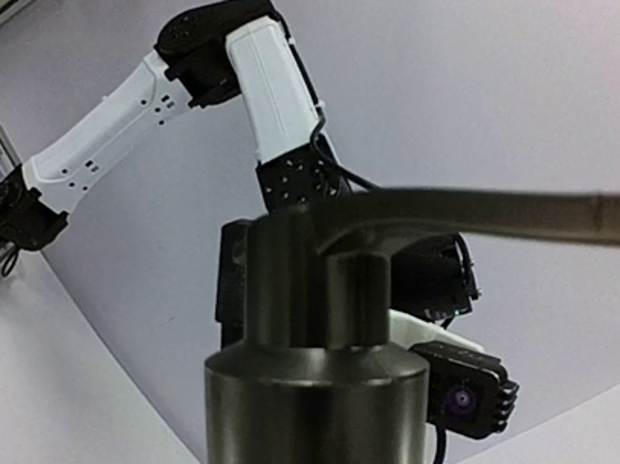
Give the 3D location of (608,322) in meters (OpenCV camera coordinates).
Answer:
(0.546, 0.163, 0.847)

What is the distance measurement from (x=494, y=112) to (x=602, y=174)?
0.719 feet

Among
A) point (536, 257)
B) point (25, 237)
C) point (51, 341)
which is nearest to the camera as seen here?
point (25, 237)

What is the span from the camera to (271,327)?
60 mm

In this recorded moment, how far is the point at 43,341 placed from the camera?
0.645 m

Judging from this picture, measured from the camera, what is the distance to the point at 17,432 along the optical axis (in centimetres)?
51.5

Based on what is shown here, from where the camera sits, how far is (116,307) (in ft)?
2.596

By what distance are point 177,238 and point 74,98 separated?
259mm

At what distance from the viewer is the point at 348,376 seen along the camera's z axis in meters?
0.055

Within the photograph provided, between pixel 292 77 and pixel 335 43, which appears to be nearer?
pixel 292 77

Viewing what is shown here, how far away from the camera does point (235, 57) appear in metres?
0.462

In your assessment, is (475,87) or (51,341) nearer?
(51,341)

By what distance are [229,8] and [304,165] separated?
0.701 ft

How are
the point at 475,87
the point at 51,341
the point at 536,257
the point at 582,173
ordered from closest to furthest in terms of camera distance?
the point at 51,341
the point at 475,87
the point at 582,173
the point at 536,257

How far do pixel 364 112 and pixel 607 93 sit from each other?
0.385m

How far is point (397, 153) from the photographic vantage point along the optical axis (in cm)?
73.3

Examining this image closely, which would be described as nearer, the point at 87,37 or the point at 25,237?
the point at 25,237

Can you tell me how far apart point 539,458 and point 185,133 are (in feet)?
2.737

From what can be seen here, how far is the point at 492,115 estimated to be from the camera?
28.18 inches

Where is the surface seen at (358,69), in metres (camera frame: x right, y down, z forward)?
(0.065, -0.221, 0.692)

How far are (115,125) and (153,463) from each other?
20.87 inches

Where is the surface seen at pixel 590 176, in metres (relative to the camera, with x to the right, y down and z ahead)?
(0.442, -0.091, 0.750)

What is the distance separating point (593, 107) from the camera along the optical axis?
28.03 inches
